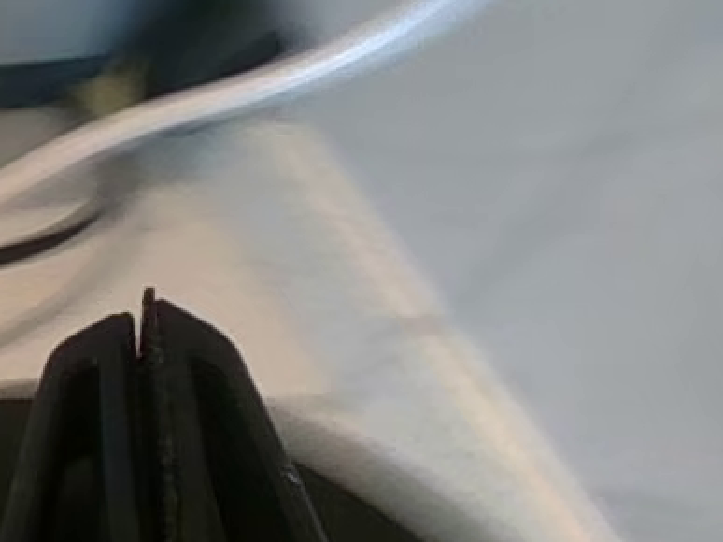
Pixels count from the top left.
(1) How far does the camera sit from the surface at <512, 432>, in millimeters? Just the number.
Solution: 388
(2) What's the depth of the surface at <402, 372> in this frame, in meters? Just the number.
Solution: 0.407
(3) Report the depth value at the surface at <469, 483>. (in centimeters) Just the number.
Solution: 39.3
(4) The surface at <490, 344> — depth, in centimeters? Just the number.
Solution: 39.4
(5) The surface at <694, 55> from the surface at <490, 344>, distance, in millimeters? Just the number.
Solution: 105
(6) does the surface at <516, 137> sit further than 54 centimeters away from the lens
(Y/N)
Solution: N
